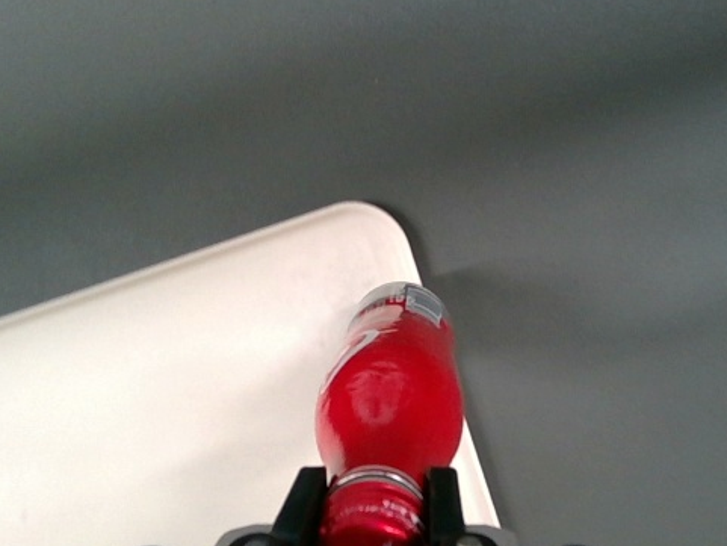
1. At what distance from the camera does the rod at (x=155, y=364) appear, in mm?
I don't see any rod in this image.
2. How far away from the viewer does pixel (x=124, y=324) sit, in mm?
371 mm
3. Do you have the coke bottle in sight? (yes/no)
yes
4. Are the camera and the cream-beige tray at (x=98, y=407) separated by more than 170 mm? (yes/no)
yes
